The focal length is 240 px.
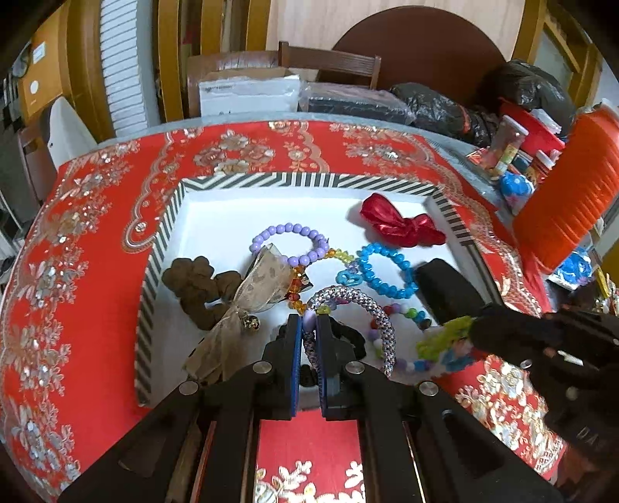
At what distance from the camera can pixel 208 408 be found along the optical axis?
6.3 centimetres

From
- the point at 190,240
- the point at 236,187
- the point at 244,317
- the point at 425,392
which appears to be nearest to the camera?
the point at 425,392

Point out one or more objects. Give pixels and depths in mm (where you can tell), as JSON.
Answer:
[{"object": "little bell", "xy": [251, 322], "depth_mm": 173}, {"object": "black scrunchie", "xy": [350, 339]}, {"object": "lilac bead bracelet", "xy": [288, 244]}, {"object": "red embroidered cloth", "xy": [77, 271]}, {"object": "shiny red bow", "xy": [402, 226], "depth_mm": 242}, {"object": "brown scrunchie", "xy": [194, 286], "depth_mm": 173}]

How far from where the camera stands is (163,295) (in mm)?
175

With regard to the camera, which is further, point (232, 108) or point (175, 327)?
point (232, 108)

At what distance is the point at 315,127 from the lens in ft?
1.379

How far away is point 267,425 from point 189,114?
3.344ft

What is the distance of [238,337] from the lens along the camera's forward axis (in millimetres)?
154

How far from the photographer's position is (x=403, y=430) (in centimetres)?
4.8

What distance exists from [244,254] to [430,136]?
2.027 feet

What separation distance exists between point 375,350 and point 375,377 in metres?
0.119

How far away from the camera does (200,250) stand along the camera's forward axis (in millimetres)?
218

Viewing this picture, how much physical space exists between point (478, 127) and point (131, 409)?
1180mm

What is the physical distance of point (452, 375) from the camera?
17.4cm

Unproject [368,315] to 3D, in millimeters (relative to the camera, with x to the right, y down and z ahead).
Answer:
(51, 48, 201)

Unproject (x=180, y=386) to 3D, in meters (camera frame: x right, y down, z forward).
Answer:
(-0.045, 0.043, 0.065)

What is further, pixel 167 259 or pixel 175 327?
pixel 167 259

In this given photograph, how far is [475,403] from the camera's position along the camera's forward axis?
0.156m
